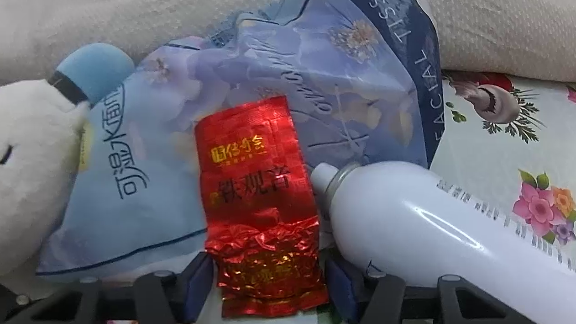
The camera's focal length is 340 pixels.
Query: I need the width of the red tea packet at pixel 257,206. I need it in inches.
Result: 2 inches.
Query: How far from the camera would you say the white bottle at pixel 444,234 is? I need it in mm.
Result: 118 millimetres.
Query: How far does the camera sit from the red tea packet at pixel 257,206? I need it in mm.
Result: 147 millimetres.
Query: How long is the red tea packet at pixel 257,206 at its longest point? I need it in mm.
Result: 103 millimetres.
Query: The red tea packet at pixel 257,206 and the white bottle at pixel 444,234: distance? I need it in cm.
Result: 8 centimetres.
